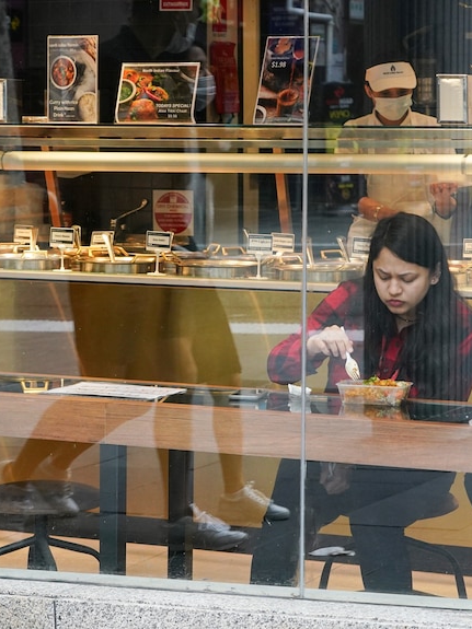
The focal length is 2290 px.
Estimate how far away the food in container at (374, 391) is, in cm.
645.1
